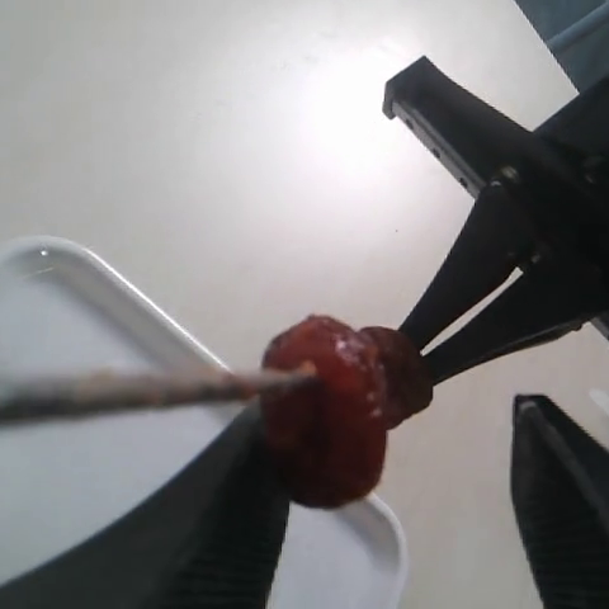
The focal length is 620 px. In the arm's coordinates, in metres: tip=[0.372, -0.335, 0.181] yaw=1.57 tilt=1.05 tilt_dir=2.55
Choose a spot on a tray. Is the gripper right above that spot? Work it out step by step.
Tray: at (67, 314)
Spot straight below the gripper: (46, 510)
Offset right in the image: about -0.009 m (measured in the arm's xy plane; from this camera angle, the point appears right of the landing spot)
Offset up in the image: about 0.080 m
Image right, in the arm's axes = (cos(yaw), sin(yaw)) = (cos(1.57), sin(1.57)) = (0.001, 1.000)
Image up, in the arm's axes = (-sin(yaw), cos(yaw)) = (-1.000, 0.001)
Move = offset right * image right + offset up * image up = -0.009 * (0.001, 1.000) + 0.080 * (-1.000, 0.001) = (-0.080, -0.009) m
Goal = tip + move = (0.372, -0.335) + (-0.080, -0.009) = (0.292, -0.344) m
Length of the move = sqrt((-0.080)^2 + (-0.009)^2) = 0.081 m
Lined up (within 0.02 m)? 0.081 >= 0.02, so no
